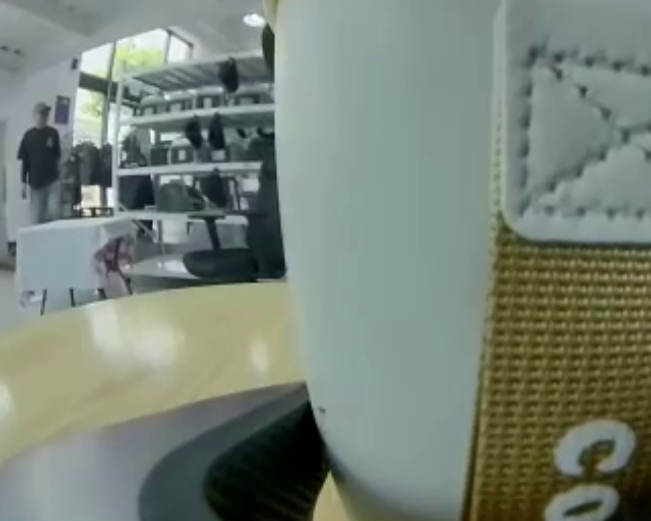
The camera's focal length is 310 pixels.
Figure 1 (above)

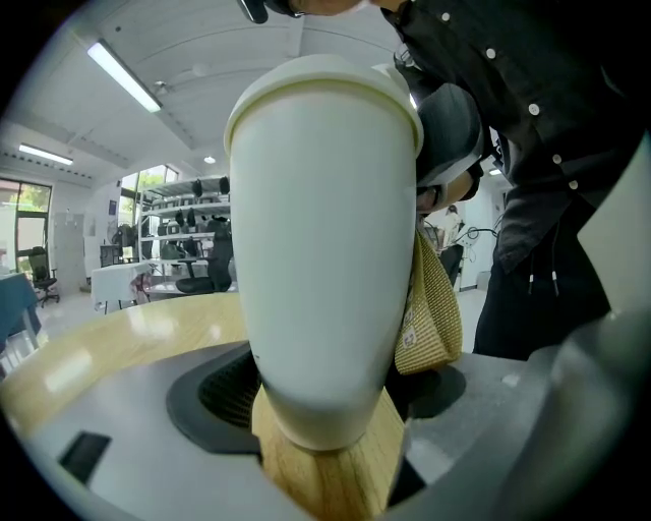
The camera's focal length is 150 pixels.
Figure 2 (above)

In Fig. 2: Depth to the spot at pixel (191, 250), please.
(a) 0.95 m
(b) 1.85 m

(b)

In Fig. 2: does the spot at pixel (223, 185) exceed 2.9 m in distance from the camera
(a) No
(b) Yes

(a)

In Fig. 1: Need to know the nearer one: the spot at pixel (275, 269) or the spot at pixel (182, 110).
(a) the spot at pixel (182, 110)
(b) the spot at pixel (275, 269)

(b)

